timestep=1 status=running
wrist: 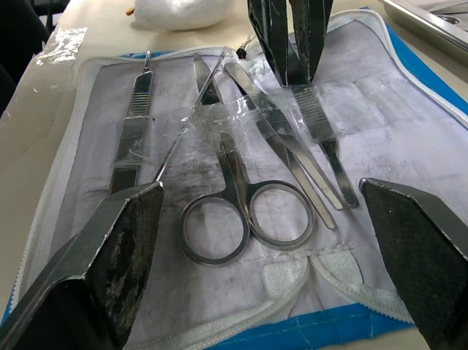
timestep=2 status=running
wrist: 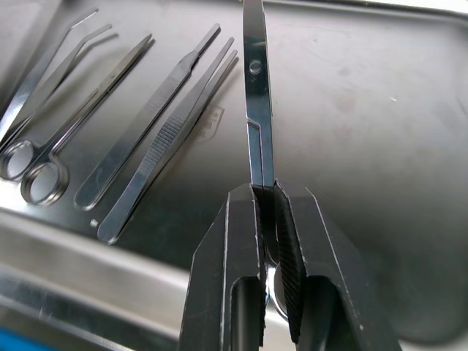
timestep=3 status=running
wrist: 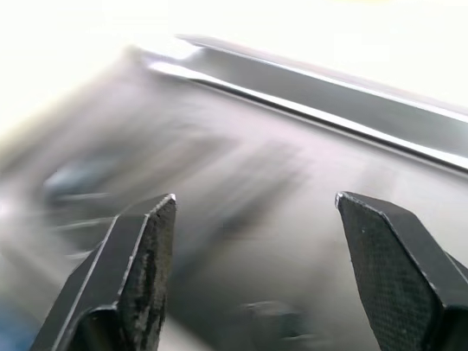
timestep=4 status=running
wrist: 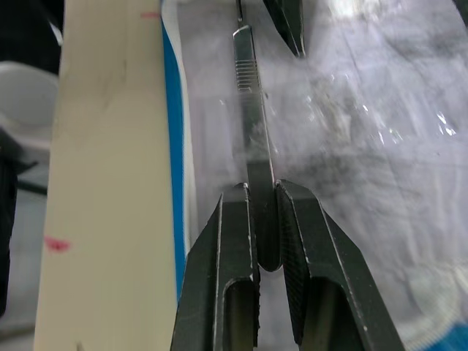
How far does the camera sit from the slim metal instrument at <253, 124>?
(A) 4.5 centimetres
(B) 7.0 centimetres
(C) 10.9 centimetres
(C)
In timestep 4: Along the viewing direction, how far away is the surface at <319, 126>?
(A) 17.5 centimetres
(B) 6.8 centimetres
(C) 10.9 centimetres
(C)
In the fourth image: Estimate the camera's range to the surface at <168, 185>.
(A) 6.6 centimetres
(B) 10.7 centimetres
(B)
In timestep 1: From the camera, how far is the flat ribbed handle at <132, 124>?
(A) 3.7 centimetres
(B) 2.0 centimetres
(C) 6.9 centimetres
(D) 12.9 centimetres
(D)
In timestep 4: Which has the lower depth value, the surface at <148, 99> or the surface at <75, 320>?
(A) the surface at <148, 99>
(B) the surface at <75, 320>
(B)
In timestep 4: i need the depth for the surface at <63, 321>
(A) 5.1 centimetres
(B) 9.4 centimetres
(B)
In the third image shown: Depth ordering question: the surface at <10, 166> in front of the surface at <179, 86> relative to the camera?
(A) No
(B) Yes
(B)
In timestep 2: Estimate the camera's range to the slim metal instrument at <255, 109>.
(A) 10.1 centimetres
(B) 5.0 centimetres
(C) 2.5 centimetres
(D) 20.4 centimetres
(A)
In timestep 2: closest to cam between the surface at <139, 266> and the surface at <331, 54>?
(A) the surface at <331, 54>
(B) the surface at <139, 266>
(B)
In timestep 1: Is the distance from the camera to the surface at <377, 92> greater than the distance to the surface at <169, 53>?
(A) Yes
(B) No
(B)
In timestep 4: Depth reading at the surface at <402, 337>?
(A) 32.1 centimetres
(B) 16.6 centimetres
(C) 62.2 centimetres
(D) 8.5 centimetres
(D)
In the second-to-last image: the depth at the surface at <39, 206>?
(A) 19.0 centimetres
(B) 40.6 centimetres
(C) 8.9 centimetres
(A)
